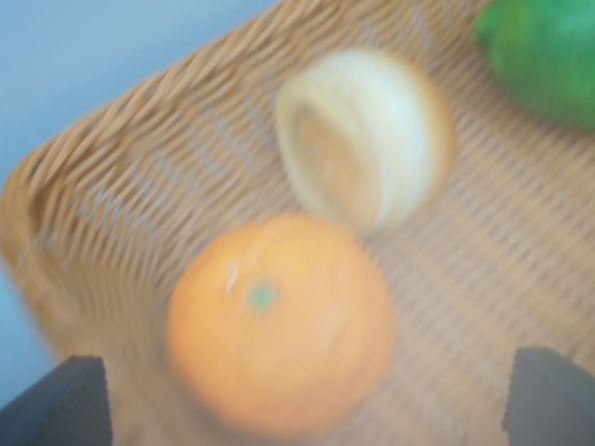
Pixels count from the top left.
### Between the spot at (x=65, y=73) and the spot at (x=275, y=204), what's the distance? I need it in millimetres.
114mm

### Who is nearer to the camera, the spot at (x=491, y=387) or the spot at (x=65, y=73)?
the spot at (x=491, y=387)

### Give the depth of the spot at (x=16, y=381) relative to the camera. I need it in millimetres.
264mm

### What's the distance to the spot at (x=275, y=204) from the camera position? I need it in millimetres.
281mm

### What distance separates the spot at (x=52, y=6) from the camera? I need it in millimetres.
259mm

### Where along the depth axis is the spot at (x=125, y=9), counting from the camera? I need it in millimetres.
278mm

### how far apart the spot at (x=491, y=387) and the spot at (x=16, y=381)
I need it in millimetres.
196mm

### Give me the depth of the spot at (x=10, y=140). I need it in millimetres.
296mm

